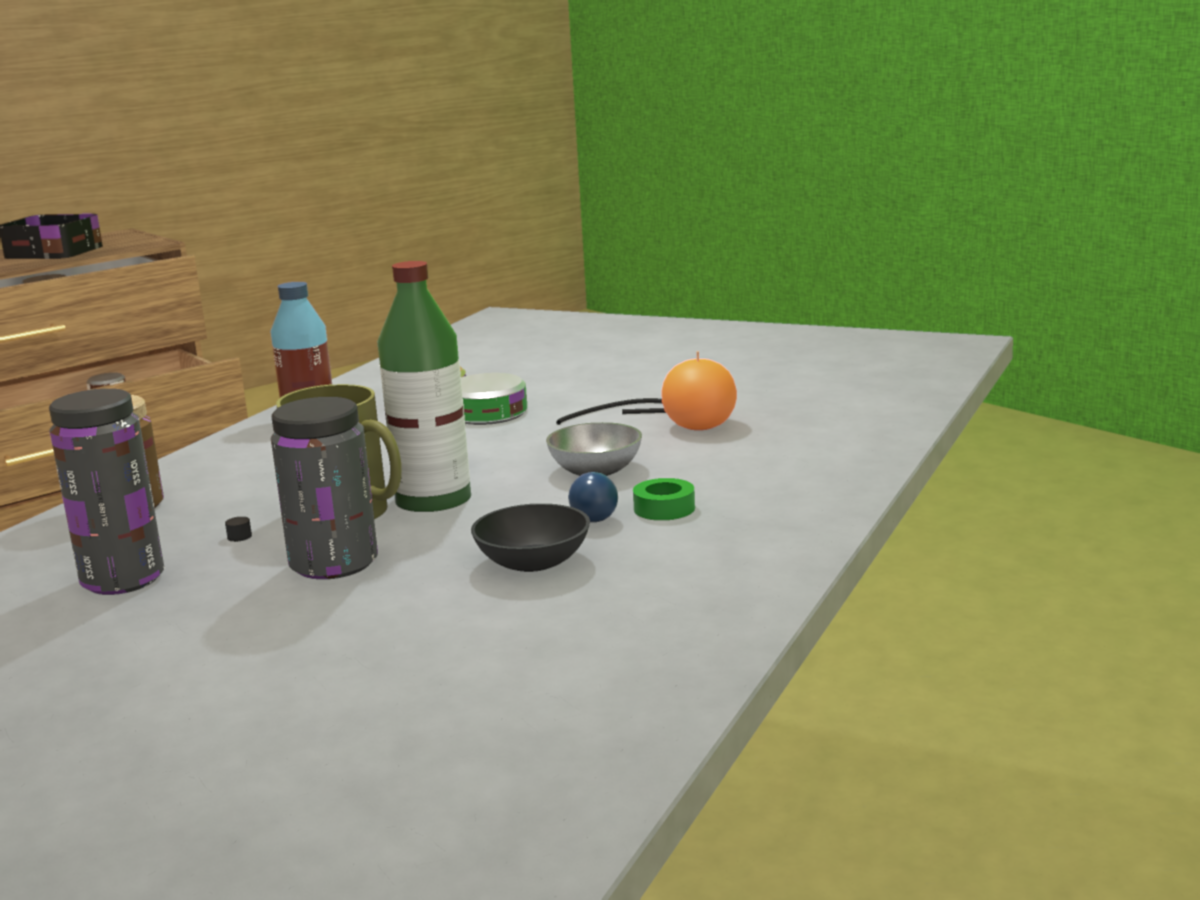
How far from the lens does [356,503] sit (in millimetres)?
1090

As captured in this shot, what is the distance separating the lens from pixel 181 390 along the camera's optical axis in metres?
2.375

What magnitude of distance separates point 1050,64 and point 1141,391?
896mm

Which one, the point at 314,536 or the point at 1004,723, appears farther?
the point at 1004,723

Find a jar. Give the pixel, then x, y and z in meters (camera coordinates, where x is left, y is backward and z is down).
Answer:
(323, 487), at (0.213, -1.071, 0.029)

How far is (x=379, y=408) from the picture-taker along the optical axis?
5.050ft

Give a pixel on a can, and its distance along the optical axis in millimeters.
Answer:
(493, 398), 1449 millimeters

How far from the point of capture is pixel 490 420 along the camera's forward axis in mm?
1456

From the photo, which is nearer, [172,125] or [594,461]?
[594,461]

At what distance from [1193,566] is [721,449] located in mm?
1986

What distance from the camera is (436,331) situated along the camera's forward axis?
1190 mm

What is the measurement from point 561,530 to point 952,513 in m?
2.337

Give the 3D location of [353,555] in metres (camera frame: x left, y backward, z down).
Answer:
(0.195, -1.098, 0.083)

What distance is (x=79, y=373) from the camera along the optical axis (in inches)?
99.23

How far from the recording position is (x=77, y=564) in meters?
1.095

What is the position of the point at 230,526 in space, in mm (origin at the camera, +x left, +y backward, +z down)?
(315, -1185, 65)

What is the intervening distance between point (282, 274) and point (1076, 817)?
10.908 ft

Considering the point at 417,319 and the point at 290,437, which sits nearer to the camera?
the point at 290,437

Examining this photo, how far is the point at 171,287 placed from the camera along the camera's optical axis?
246.0 cm
